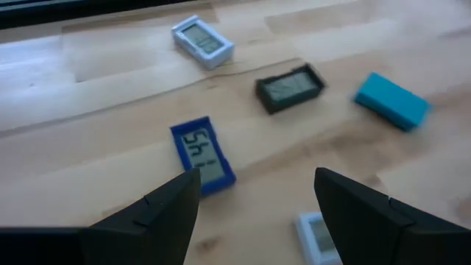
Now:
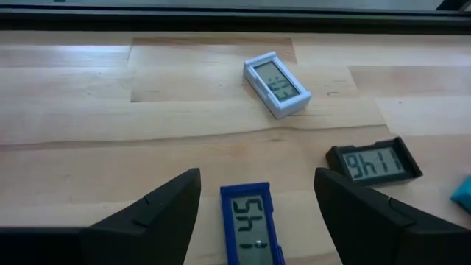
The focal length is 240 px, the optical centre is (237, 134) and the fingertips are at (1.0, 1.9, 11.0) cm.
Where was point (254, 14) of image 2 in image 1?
out of view
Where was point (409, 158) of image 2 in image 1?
[318, 76]
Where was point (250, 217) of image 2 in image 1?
[199, 145]
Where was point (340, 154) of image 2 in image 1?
[263, 84]
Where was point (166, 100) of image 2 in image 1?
[109, 74]
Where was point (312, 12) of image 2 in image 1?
out of view
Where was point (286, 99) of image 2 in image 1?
[213, 52]
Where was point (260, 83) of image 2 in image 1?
[188, 43]
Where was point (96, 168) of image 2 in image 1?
[58, 142]
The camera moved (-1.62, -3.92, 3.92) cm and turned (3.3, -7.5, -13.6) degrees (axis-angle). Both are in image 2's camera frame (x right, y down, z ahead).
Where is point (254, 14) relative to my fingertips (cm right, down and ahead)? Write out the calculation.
Same point in image 1: out of view, so can't triangulate
Estimated depth ≈ 25.8 cm
Right of the camera ≈ 1.8 cm
Down from the camera ≈ -13.1 cm
Offset = (right, down, depth) - fingertips = (1.8, -13.1, 25.8) - (1.0, 1.9, 11.0) = (0.8, -15.0, 14.8) cm
Is that point where the fingertips would close? no
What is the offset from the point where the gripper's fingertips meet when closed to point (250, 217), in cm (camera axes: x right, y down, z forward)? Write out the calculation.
Same point in image 1: (199, 145)
Lens distortion: small
Without the rotation = (199, 145) rotated by (-3.3, 7.5, 13.6) degrees = (227, 153)
Parallax in y = 153 - 217 = -64 px
Pixels from centre = 153 - 134 = 19 px
Depth = (focal length · move down - pixels from centre · move ahead) / parallax = (240 · (-3.92) - 19 · 3.92) / (-64) = (-940.8 - 74.48) / (-64) = -1015.28 / (-64) = 15.9 cm
Right of the camera = (x - centre x) · depth / focal length = (250 - 237) · 15.9 / 240 = 0.9 cm
Down from the camera = (y - centre y) · depth / focal length = (217 - 134) · 15.9 / 240 = 5.5 cm
Offset = (right, down, depth) - fingertips = (0.9, 5.5, 15.9) - (1.0, 1.9, 11.0) = (-0.1, 3.6, 4.9) cm
Is that point where the fingertips would close? no
